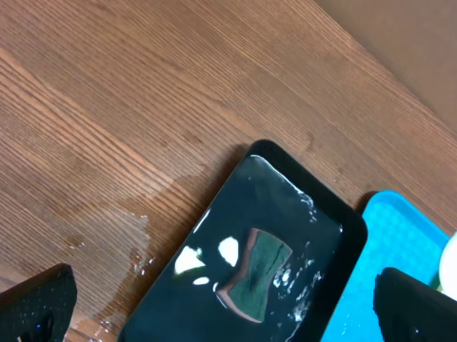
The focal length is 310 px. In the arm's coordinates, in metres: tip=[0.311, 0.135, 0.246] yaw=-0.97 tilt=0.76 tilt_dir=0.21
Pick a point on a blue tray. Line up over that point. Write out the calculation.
Blue tray: pixel (407, 240)
Going straight down, the gripper lands at: (142, 255)
Gap right in the image ≈ 0.371 m
Gap up in the image ≈ 0.022 m
Image right, in the arm's axes = (cos(yaw), sin(yaw)) = (cos(-0.97), sin(-0.97)) = (0.565, -0.825)
Image up, in the arm's axes = (-sin(yaw), cos(yaw)) = (0.825, 0.565)
Move = gap right × image right + gap up × image up = 0.371 × (0.565, -0.825) + 0.022 × (0.825, 0.565) = (0.228, -0.294) m
Target = tip + move = (0.311, 0.135) + (0.228, -0.294) = (0.539, -0.159) m
Length of the move = √(0.228² + (-0.294)²) = 0.372 m
Lined up to begin with (within 0.02 m)? 0.372 ≥ 0.02, so no
